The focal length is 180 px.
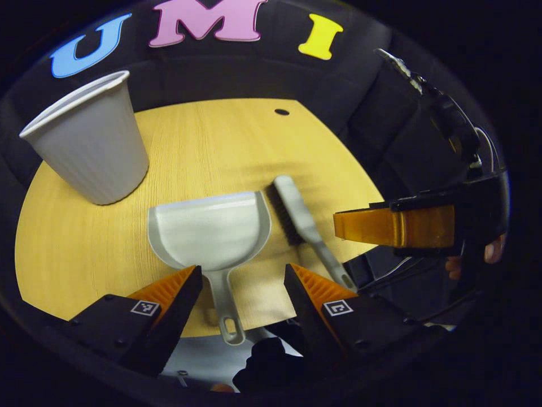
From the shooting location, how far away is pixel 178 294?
0.273 ft

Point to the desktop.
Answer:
(65, 254)

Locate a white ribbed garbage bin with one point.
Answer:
(90,141)

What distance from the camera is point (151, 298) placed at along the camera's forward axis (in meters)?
0.070

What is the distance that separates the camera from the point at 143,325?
0.140ft

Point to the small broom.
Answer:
(300,220)

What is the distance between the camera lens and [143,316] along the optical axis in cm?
4.9

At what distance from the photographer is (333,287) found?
9.6cm

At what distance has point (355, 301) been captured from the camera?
0.245 feet

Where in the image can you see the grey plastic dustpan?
(209, 231)

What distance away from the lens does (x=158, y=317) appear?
56mm
